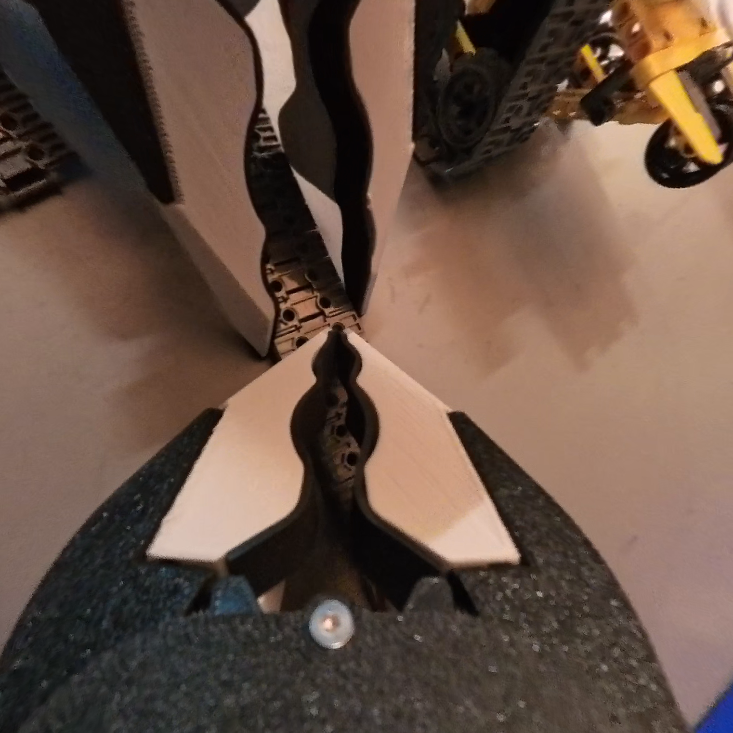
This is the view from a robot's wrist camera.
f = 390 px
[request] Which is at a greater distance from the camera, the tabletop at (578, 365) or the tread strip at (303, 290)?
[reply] The tabletop
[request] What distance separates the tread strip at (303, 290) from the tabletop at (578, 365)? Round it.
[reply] 0.15m
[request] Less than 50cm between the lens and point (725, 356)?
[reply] Yes
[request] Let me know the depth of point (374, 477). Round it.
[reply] 0.08m
